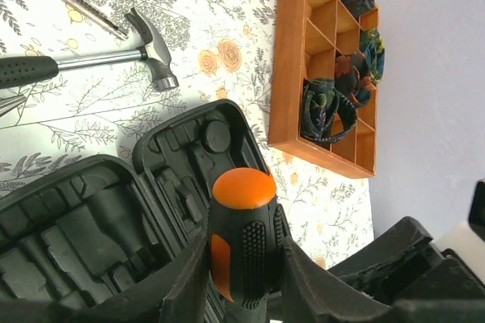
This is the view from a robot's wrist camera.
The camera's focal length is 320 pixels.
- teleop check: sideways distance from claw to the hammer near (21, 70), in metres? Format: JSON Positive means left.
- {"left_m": 0.156}
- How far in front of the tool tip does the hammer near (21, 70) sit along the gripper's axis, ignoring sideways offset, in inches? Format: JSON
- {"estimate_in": 5.1}
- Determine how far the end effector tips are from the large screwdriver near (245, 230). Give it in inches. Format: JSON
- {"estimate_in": 1.5}
